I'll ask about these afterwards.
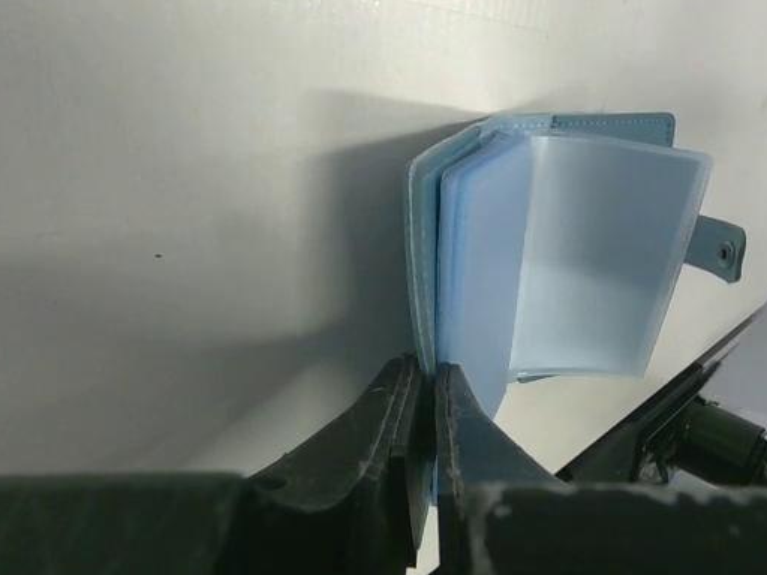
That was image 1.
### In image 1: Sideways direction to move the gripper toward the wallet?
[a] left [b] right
[b] right

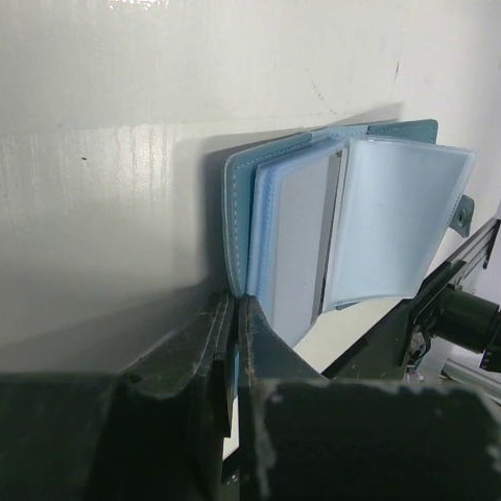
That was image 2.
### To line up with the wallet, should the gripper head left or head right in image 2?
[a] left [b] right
[b] right

